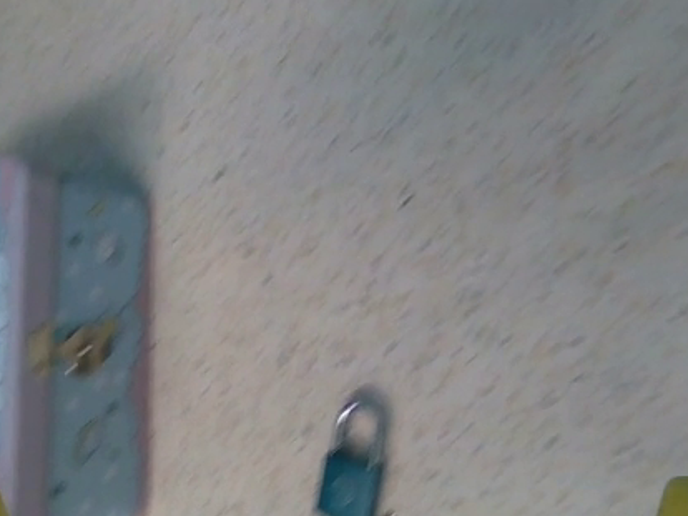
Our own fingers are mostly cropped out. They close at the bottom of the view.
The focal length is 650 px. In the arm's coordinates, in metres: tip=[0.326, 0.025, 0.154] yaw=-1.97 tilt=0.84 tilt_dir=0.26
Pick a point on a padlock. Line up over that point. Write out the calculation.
Padlock: pixel (351, 466)
Spot straight below the gripper: (581, 436)
Gap right in the picture ≈ -0.084 m
Gap up in the picture ≈ -0.014 m
Picture right, in the arm's axes = (cos(yaw), sin(yaw)) = (cos(-1.97), sin(-1.97)) = (-0.389, -0.921)
Picture up, in the arm's axes = (-sin(yaw), cos(yaw)) = (0.921, -0.389)
Move = gap right × picture right + gap up × picture up = -0.084 × (-0.389, -0.921) + (-0.014) × (0.921, -0.389) = (0.020, 0.083) m
Target = tip + move = (0.326, 0.025) + (0.020, 0.083) = (0.346, 0.108) m
Length of the move = √(0.020² + 0.083²) = 0.085 m
Lined up already (within 0.02 m)? 0.085 ≥ 0.02, so no
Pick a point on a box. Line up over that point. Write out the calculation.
Box: pixel (2, 348)
Spot straight below the gripper: (581, 436)
Gap right in the picture ≈ -0.209 m
Gap up in the picture ≈ 0.033 m
Picture right, in the arm's axes = (cos(yaw), sin(yaw)) = (cos(-1.97), sin(-1.97)) = (-0.389, -0.921)
Picture up, in the arm's axes = (-sin(yaw), cos(yaw)) = (0.921, -0.389)
Move = gap right × picture right + gap up × picture up = -0.209 × (-0.389, -0.921) + 0.033 × (0.921, -0.389) = (0.112, 0.180) m
Target = tip + move = (0.326, 0.025) + (0.112, 0.180) = (0.438, 0.205) m
Length of the move = √(0.112² + 0.180²) = 0.212 m
Lined up already (within 0.02 m)? 0.212 ≥ 0.02, so no
